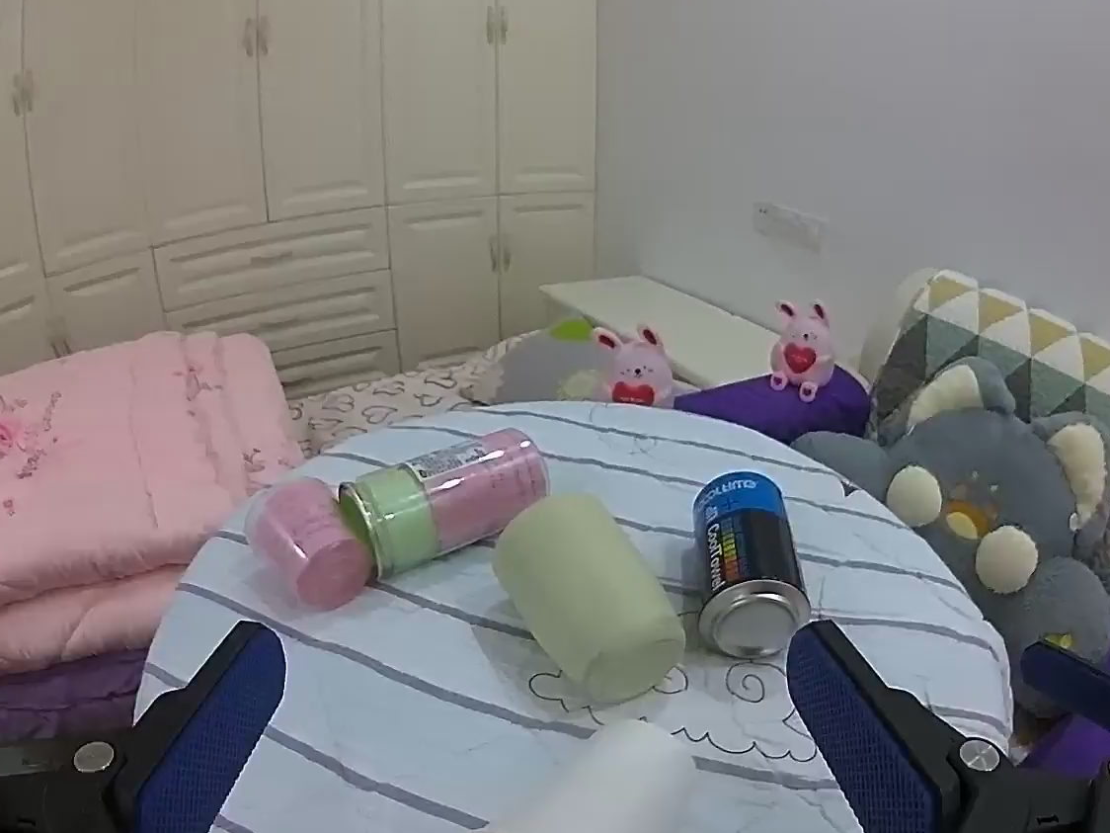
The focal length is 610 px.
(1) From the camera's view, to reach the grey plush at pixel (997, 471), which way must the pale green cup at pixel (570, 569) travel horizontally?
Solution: right
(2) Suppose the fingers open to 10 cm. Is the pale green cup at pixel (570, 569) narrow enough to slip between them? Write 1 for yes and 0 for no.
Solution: 1
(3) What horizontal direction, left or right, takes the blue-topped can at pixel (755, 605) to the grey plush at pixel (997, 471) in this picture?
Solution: right
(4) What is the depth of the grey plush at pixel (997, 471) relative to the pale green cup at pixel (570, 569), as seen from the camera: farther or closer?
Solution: farther
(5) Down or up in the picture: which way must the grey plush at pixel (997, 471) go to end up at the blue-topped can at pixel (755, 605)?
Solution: down
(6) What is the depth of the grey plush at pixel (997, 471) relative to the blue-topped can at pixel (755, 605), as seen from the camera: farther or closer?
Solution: farther
